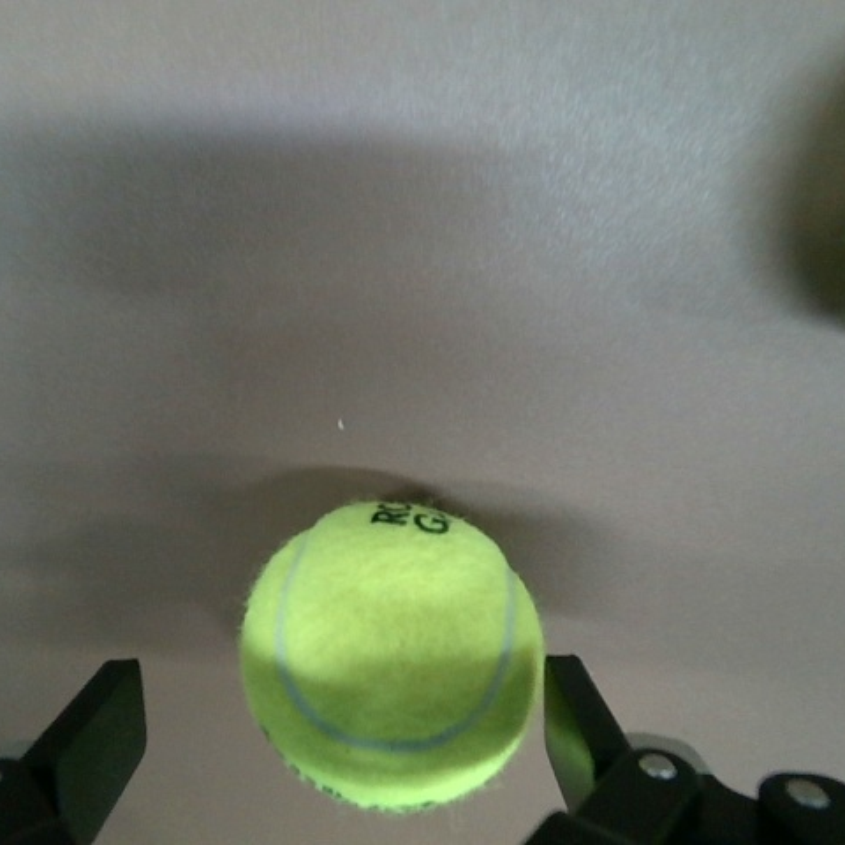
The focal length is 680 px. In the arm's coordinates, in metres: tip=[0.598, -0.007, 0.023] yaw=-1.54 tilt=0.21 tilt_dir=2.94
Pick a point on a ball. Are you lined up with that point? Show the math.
Ball: pixel (389, 653)
Spot straight below the gripper: (344, 673)
Offset right in the picture ≈ 0.012 m
Offset up in the picture ≈ 0.029 m
Picture right, in the arm's axes = (cos(yaw), sin(yaw)) = (cos(-1.54), sin(-1.54)) = (0.031, -1.000)
Picture up, in the arm's axes = (-sin(yaw), cos(yaw)) = (1.000, 0.031)
Move = offset right × picture right + offset up × picture up = 0.012 × (0.031, -1.000) + 0.029 × (1.000, 0.031) = (0.029, -0.011) m
Target = tip + move = (0.598, -0.007) + (0.029, -0.011) = (0.627, -0.018) m
Distance to move = √(0.029² + (-0.011)²) = 0.031 m
Lined up (within 0.02 m)? 0.031 ≥ 0.02, so no
